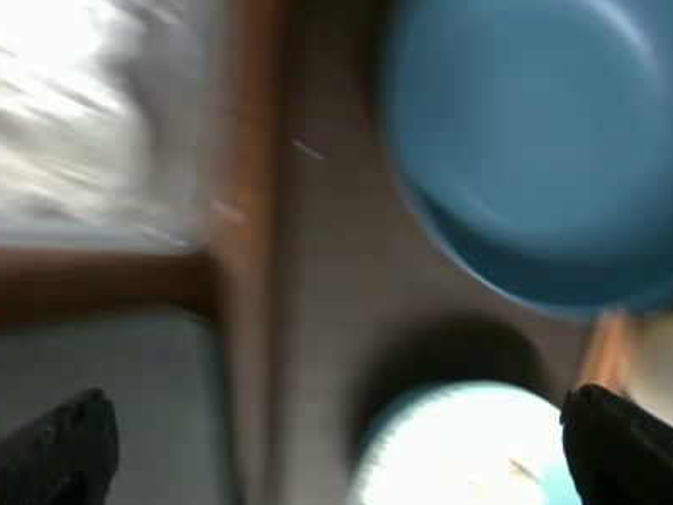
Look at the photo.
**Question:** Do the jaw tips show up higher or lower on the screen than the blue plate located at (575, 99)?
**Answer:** lower

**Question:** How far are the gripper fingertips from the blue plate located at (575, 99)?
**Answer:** approximately 275 mm

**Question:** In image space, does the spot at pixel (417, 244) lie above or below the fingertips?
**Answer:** above

